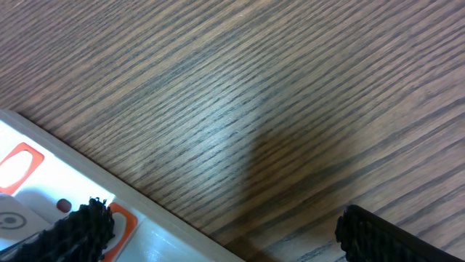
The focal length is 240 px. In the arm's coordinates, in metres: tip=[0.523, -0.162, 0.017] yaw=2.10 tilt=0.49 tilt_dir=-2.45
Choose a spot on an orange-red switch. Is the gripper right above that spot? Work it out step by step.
Orange-red switch: pixel (15, 164)
Where the gripper would land: (233, 203)
Error right in the picture ≈ -0.099 m
Error up in the picture ≈ 0.019 m
Picture right, in the arm's axes = (cos(yaw), sin(yaw)) = (cos(2.10), sin(2.10)) = (-0.505, 0.863)
Picture up, in the arm's axes = (-sin(yaw), cos(yaw)) = (-0.863, -0.505)
Move = error right × picture right + error up × picture up = -0.099 × (-0.505, 0.863) + 0.019 × (-0.863, -0.505) = (0.034, -0.095) m
New position = tip + move = (0.523, -0.162) + (0.034, -0.095) = (0.557, -0.257) m
Length of the move = √(0.034² + (-0.095)²) = 0.101 m
Lined up (within 0.02 m)? 0.101 ≥ 0.02, so no
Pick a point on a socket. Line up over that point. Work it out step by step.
Socket: pixel (50, 200)
Where the gripper would land: (233, 203)
Error right in the picture ≈ -0.078 m
Error up in the picture ≈ 0.005 m
Picture right, in the arm's axes = (cos(yaw), sin(yaw)) = (cos(2.10), sin(2.10)) = (-0.505, 0.863)
Picture up, in the arm's axes = (-sin(yaw), cos(yaw)) = (-0.863, -0.505)
Move = error right × picture right + error up × picture up = -0.078 × (-0.505, 0.863) + 0.005 × (-0.863, -0.505) = (0.035, -0.070) m
New position = tip + move = (0.523, -0.162) + (0.035, -0.070) = (0.558, -0.232) m
Length of the move = √(0.035² + (-0.070)²) = 0.078 m
Lined up before moving (within 0.02 m)? 0.078 ≥ 0.02, so no
